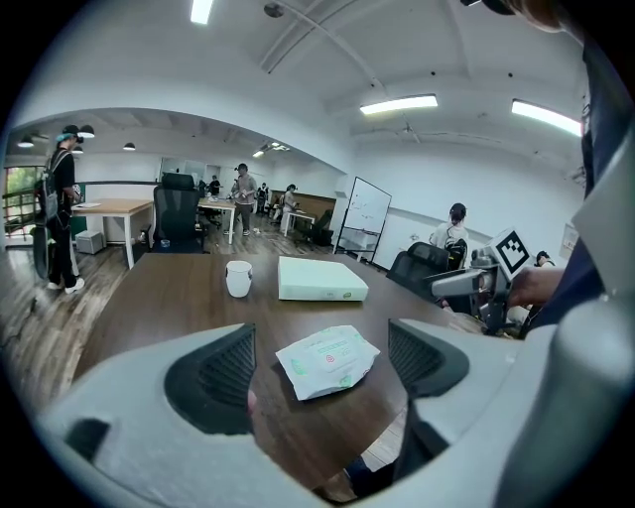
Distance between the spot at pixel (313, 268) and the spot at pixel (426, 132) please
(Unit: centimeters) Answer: My estimate is 355.3 centimetres.
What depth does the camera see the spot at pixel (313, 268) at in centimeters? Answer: Estimated at 62.0 centimetres.
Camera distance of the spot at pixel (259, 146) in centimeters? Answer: Its depth is about 471.1 centimetres.
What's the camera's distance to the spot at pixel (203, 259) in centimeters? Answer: It's roughly 55.8 centimetres from the lens.
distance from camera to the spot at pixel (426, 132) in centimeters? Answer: It's roughly 213.7 centimetres from the lens.
